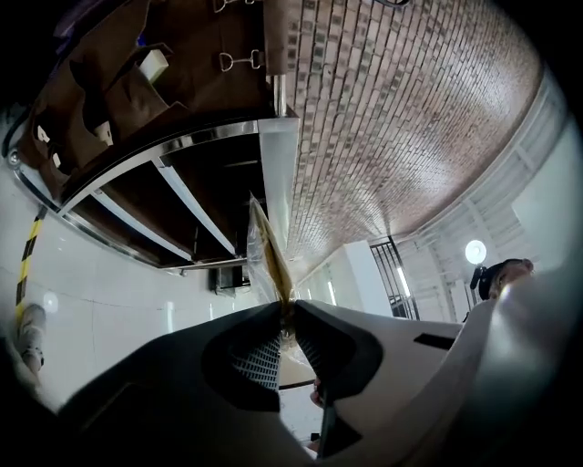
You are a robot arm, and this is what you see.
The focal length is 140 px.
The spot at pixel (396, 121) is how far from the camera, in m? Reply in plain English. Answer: The spot at pixel (396, 121) is at a depth of 0.62m.
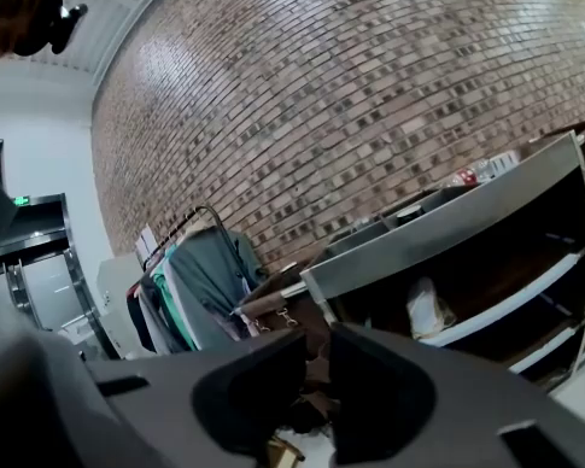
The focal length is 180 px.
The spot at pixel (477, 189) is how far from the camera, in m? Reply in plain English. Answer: The spot at pixel (477, 189) is at a depth of 0.22m.
